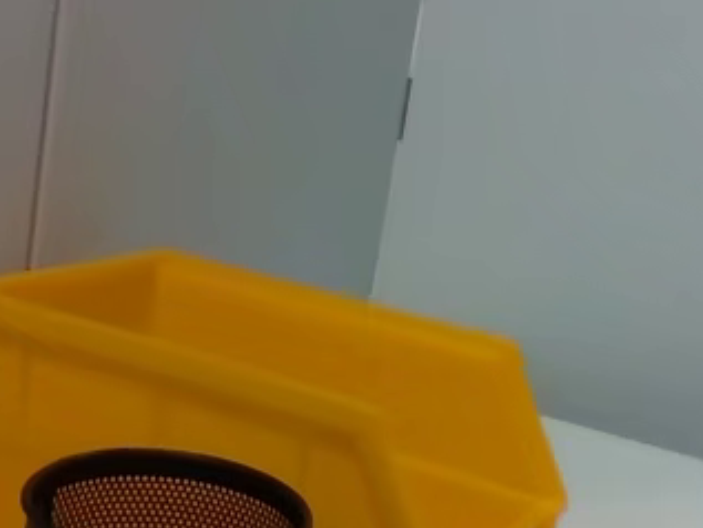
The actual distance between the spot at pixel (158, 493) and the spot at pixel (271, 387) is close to two inches.
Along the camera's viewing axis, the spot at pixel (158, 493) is seventeen inches out.
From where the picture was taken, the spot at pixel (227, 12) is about twenty-seven inches away.
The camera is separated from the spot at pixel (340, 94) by thirty-three inches.
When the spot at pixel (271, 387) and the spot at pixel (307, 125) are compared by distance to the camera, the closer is the spot at pixel (271, 387).
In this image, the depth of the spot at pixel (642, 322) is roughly thirty-seven inches.
